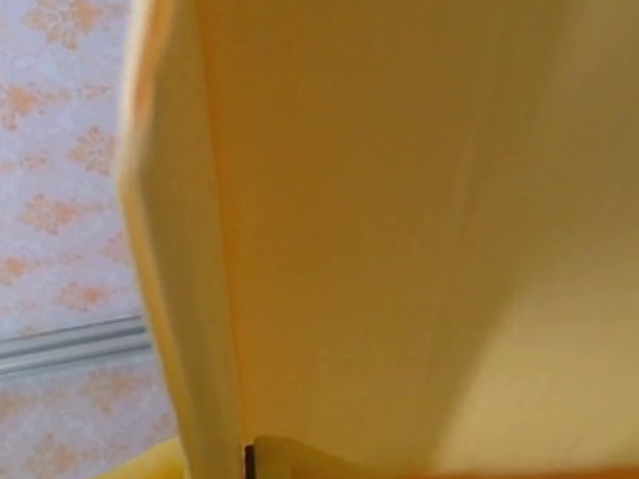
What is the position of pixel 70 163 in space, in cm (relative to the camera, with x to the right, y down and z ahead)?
(-20.8, -6.4, 61.2)

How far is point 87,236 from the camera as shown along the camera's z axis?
0.699 m

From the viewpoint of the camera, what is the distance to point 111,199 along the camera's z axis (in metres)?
0.661

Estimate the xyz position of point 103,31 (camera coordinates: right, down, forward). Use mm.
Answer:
(-153, -147, 513)

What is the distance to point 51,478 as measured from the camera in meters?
0.751

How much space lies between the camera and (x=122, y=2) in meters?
0.497

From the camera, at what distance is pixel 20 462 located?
759mm

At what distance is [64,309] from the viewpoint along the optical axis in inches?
31.02

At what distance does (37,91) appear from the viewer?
0.541 meters

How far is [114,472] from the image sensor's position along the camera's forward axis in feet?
0.258

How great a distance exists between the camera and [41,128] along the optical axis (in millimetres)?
573

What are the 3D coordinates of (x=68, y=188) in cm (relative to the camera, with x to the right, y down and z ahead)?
(-21.8, -4.4, 63.6)
